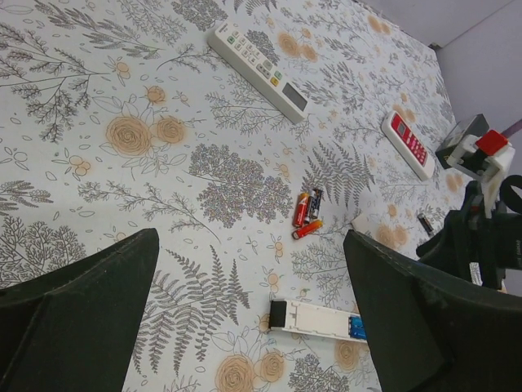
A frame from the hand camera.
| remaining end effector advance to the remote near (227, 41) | 29cm. |
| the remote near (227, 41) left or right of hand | Left. |
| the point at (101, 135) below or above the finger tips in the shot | Above. |
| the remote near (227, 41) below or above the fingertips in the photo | Above. |
